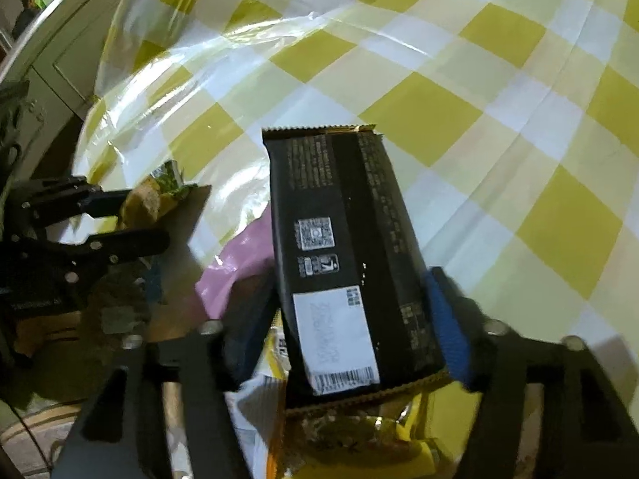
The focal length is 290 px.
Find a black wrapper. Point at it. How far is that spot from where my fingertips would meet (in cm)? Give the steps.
Where the fingertips would meet: at (356, 278), depth ≈ 12.9 cm
Black wrapper: at (346, 254), depth ≈ 10.9 cm
Ahead = object depth - fingertip depth = 10.9 - 12.9 = -2.0 cm
Right of the fingertips ≈ -0.4 cm
Down from the fingertips ≈ -1.5 cm
Total distance = sqrt(ahead^2 + right^2 + down^2) = sqrt((-2.0)^2 + (-0.4)^2 + (-1.5)^2) = 2.5 cm
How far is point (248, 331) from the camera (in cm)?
7.4
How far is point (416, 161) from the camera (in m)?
0.15
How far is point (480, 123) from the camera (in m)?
0.15
